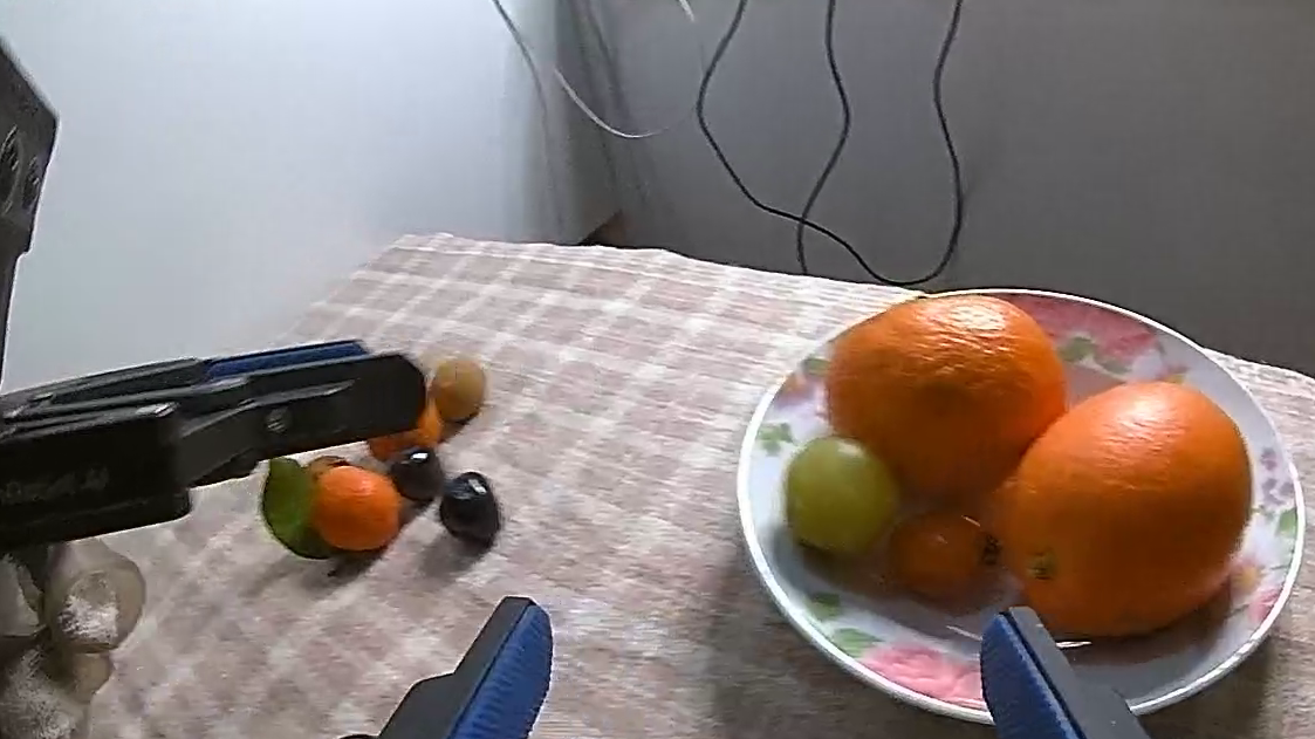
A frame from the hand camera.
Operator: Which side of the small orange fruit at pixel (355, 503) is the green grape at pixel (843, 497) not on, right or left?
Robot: Left
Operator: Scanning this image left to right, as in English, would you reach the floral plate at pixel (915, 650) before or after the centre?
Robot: After
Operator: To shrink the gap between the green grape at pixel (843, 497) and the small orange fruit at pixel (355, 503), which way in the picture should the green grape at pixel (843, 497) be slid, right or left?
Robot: Left
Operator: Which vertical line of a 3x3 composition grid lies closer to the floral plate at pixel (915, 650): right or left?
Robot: Right
